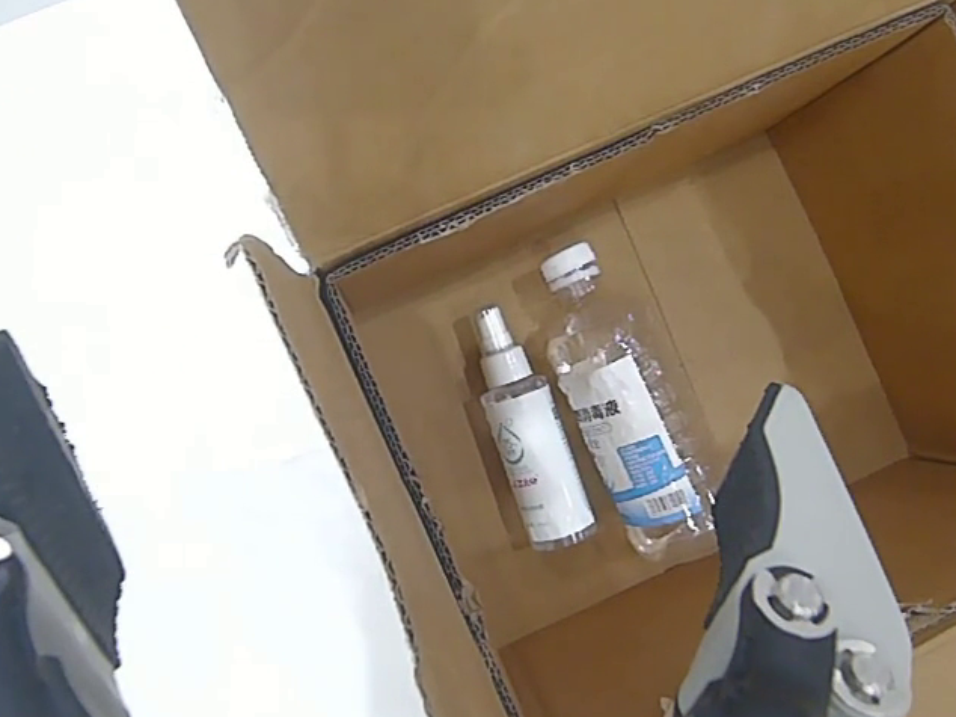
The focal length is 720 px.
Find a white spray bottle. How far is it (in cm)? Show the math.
Pixel: (531, 441)
Endpoints: (484, 308), (567, 543)
Size in pixels = √((567 − 484)² + (543 − 308)²) = 249 px
Actual size ≈ 13.9 cm
Depth = focal length × actual size ÷ size in pixels = 720 × 13.9 ÷ 249 = 40.2 cm
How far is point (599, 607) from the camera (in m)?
0.427
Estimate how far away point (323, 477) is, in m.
0.438
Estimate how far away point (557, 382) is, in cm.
43.9
